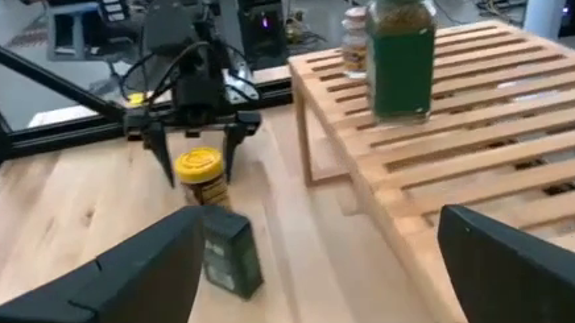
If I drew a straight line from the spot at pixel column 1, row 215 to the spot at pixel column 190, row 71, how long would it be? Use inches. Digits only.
13.6

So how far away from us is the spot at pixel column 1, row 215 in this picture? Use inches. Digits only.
23.6

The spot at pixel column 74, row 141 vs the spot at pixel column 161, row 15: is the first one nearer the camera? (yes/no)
no

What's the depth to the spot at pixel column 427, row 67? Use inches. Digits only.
11.9

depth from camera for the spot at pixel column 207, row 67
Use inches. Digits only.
21.7

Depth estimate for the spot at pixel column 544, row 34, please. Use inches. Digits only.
83.8

